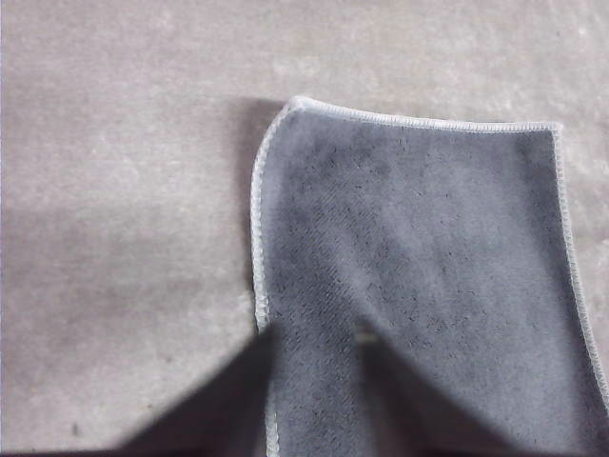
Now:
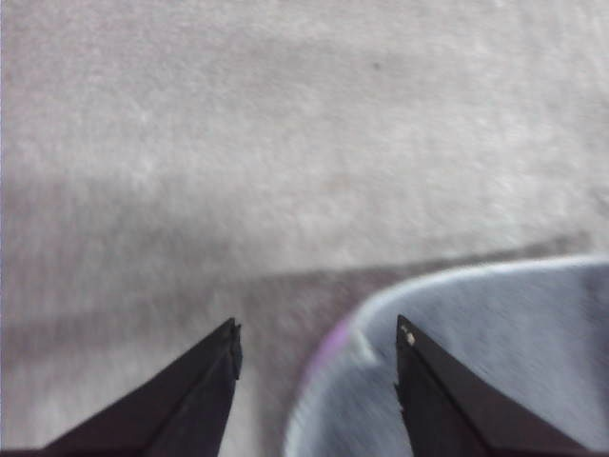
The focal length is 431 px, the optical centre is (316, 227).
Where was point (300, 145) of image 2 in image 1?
[276, 21]
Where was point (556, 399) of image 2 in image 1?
[493, 237]
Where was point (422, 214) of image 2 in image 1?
[375, 83]
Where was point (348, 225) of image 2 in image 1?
[313, 79]
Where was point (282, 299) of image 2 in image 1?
[258, 115]
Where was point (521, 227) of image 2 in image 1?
[465, 108]
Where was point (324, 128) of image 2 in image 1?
[295, 13]
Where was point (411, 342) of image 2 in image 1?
on the gripper
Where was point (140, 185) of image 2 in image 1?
[161, 26]
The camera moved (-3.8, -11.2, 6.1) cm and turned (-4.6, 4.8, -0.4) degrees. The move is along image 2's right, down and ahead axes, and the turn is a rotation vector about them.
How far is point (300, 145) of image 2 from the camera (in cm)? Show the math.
In image 1: (276, 21)
Lens distortion: small
With the camera's turn undone = (276, 21) rotated by (4.6, -4.8, 0.4) degrees = (238, -26)
Disparity in y = -26 - 145 = -171 px
Pixels from centre = -26 - 227 = -253 px
Depth = (focal length * move down - pixels from centre * move ahead) / disparity = (431 * (-11.2) - (-253) * 6.1) / (-171) = (-4827.2 - (-1543.3)) / (-171) = -3283.9 / (-171) = 19.2 cm
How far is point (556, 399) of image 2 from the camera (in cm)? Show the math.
In image 1: (493, 237)
Lens distortion: small
With the camera's turn undone = (493, 237) rotated by (4.6, -4.8, 0.4) degrees = (452, 204)
Disparity in y = 204 - 399 = -195 px
Pixels from centre = 204 - 227 = -23 px
Depth = (focal length * move down - pixels from centre * move ahead) / disparity = (431 * (-11.2) - (-23) * 6.1) / (-195) = (-4827.2 - (-140.3)) / (-195) = -4686.9 / (-195) = 24.0 cm
